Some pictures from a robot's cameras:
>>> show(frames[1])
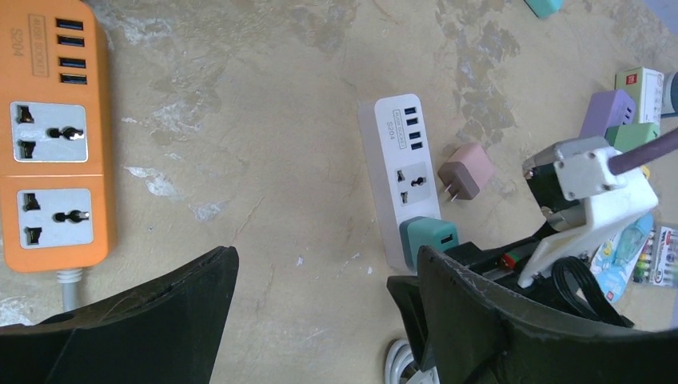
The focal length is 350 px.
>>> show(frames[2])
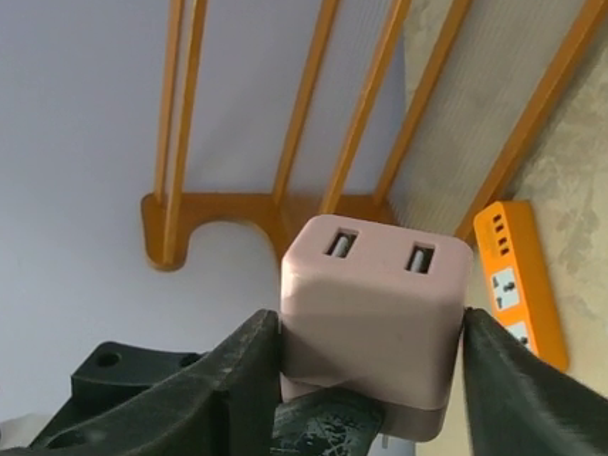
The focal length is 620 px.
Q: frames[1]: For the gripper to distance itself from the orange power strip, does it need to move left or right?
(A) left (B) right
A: (B) right
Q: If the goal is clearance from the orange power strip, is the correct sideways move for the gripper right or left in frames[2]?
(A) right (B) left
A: (B) left
